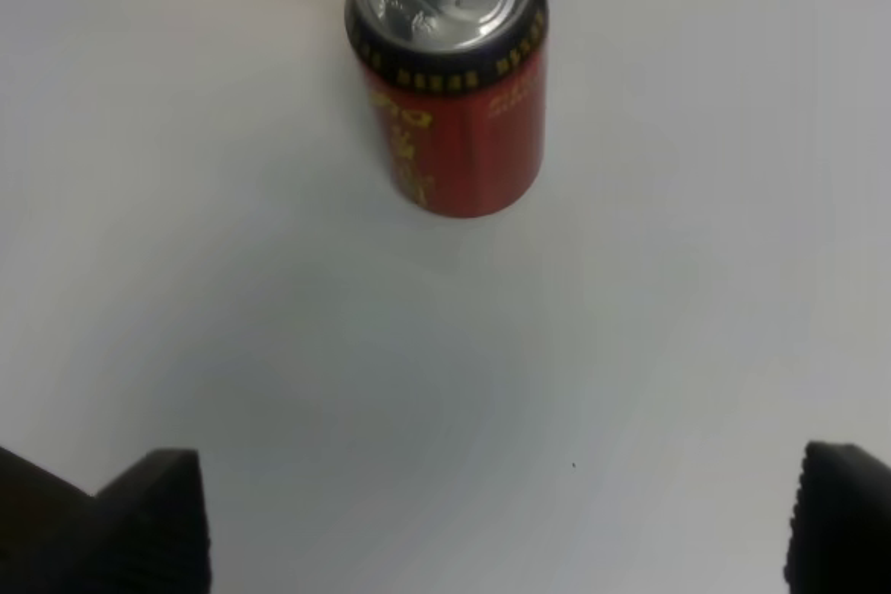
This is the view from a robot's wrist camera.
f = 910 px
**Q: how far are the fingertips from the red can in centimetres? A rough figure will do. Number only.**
17

